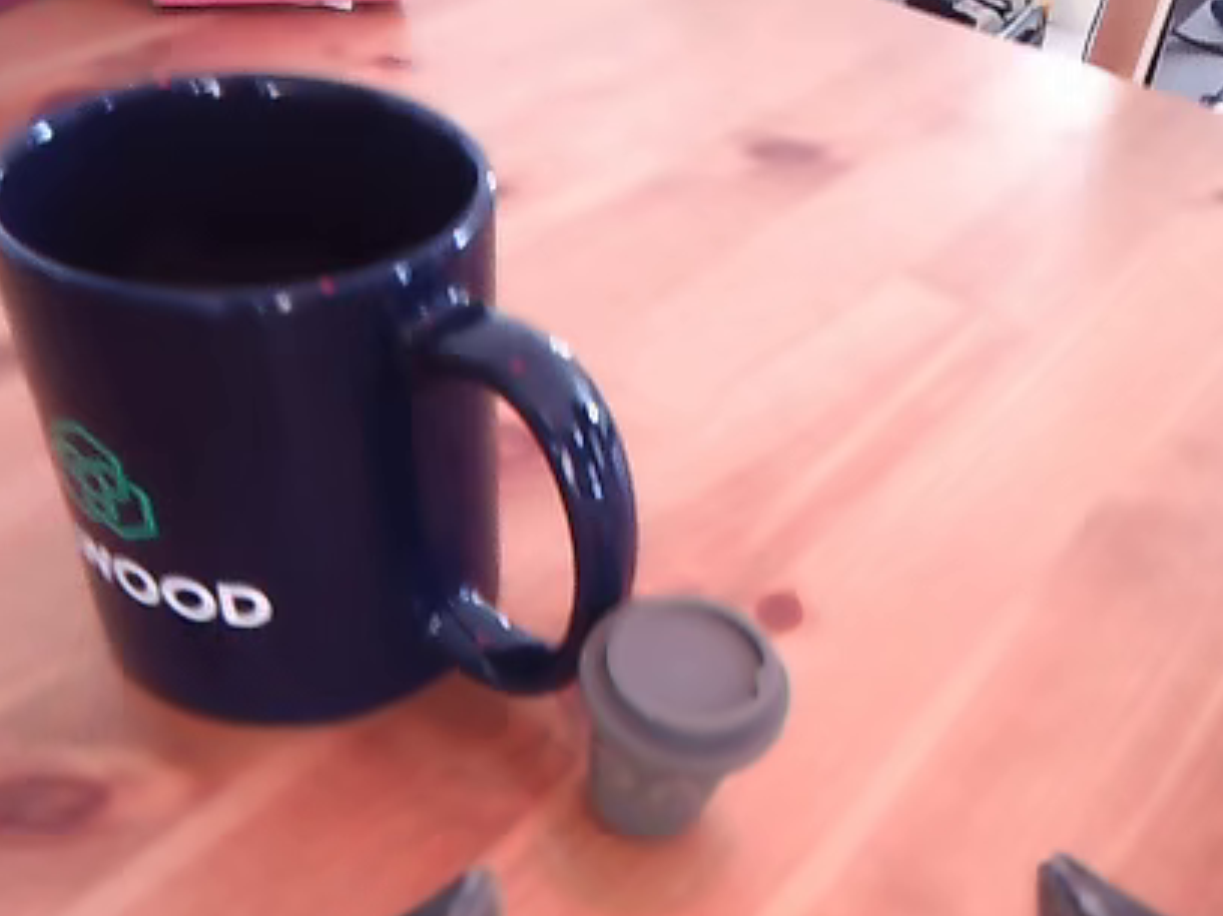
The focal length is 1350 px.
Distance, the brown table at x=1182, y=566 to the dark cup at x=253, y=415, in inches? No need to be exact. 9
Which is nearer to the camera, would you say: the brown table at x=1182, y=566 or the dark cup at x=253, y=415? dark cup
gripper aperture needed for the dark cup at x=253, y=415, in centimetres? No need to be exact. 9
